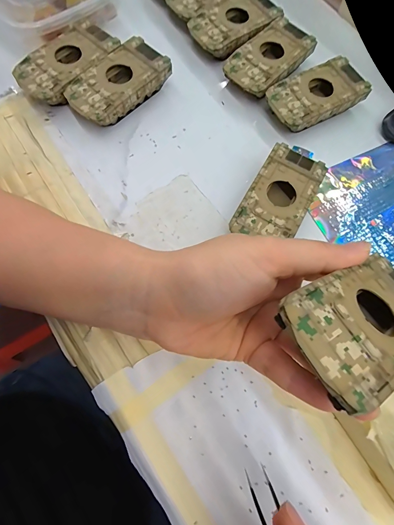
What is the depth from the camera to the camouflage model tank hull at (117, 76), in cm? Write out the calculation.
Opposite edges: (78, 114), (158, 52)
Real size across the line of sight ~ 9.6 cm
Size in pixels = sqrt((158 - 78)**2 + (114 - 52)**2) = 101 px
Focal length ~ 300 px
Distance from the camera = focal length * real size / size in pixels = 300 * 9.6 / 101 = 28.5 cm
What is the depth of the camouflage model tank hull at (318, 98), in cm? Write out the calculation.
Opposite edges: (273, 113), (359, 74)
Real size across the line of sight ~ 9.3 cm
Size in pixels = sqrt((359 - 273)**2 + (113 - 74)**2) = 94 px
Distance from the camera = focal length * real size / size in pixels = 300 * 9.3 / 94 = 29.7 cm
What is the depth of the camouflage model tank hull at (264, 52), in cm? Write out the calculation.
Opposite edges: (235, 84), (301, 29)
Real size across the line of sight ~ 8.8 cm
Size in pixels = sqrt((301 - 235)**2 + (84 - 29)**2) = 86 px
Distance from the camera = focal length * real size / size in pixels = 300 * 8.8 / 86 = 30.7 cm
